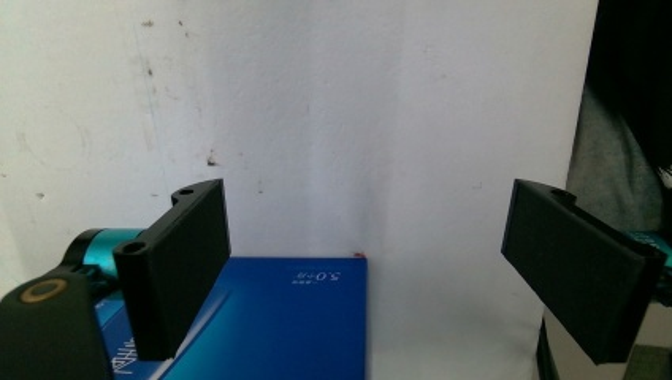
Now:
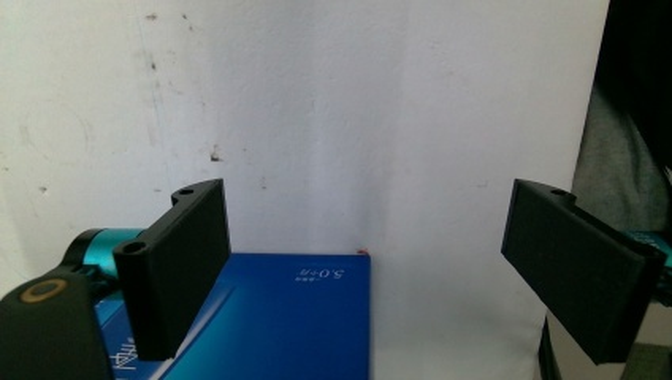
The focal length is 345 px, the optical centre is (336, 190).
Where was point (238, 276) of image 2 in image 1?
[235, 280]
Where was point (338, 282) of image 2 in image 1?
[335, 285]
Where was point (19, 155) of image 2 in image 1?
[17, 162]
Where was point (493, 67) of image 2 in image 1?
[485, 70]
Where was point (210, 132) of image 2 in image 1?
[206, 136]
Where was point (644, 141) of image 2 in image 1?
[637, 142]
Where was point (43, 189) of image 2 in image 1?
[40, 195]
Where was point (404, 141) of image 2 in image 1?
[399, 144]
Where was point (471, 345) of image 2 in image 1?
[469, 347]
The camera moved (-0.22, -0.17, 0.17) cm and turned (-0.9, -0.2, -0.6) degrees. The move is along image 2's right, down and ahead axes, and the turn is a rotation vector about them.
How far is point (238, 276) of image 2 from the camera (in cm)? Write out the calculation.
In image 1: (235, 280)
Lens distortion: small
With the camera's turn undone = (235, 280) rotated by (0.9, 0.2, 0.6) degrees = (236, 273)
Parallax in y = 273 − 276 = -3 px, too small to triangulate
Depth by eye ≈ 25.0 cm
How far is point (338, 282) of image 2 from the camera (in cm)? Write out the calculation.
In image 1: (335, 285)
Lens distortion: small
With the camera's turn undone = (335, 285) rotated by (0.9, 0.2, 0.6) degrees = (335, 279)
Parallax in x = 335 − 338 = -3 px, too small to triangulate
Depth by eye ≈ 23.9 cm
